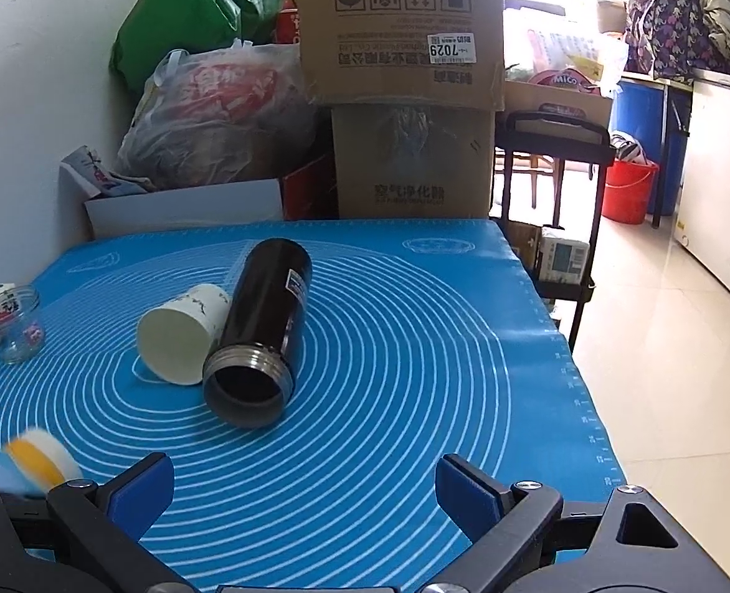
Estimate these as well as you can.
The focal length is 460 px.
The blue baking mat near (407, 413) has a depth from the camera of 31 cm.
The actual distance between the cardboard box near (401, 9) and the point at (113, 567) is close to 59 cm.
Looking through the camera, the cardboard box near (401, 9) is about 49 cm away.
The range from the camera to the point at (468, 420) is 31 cm.
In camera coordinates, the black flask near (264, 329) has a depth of 31 cm.
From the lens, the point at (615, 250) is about 172 cm away.
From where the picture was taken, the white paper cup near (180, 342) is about 33 cm away.
